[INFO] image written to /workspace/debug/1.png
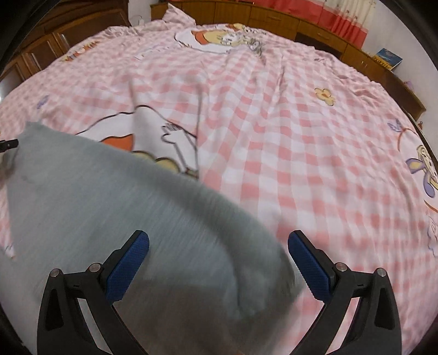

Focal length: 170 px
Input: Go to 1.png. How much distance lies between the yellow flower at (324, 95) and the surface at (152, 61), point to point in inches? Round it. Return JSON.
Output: {"value_in": 14}
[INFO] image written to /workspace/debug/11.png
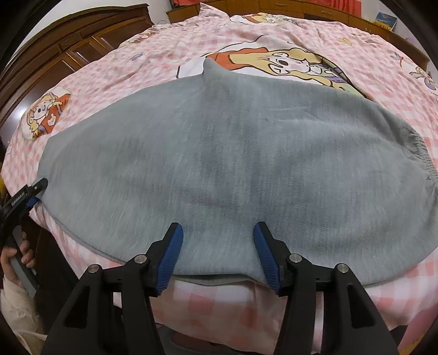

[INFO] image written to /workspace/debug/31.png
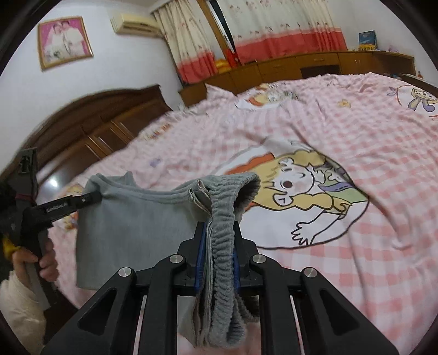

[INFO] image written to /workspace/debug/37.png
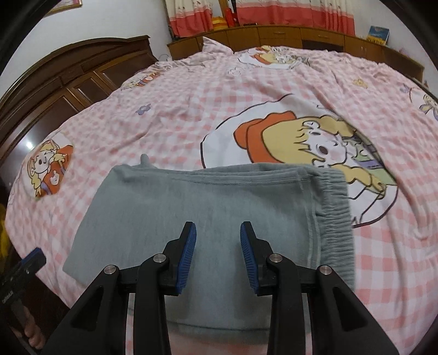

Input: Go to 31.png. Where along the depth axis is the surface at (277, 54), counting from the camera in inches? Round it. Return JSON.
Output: {"value_in": 68}
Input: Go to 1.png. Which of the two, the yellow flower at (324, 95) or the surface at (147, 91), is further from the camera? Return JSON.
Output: {"value": "yellow flower at (324, 95)"}
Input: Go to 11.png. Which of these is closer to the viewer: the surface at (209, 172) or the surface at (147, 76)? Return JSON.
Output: {"value": "surface at (209, 172)"}
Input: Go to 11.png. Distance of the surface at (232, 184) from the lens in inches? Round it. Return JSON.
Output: {"value_in": 5}
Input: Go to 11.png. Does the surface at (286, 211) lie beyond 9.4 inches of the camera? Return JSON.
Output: {"value": false}
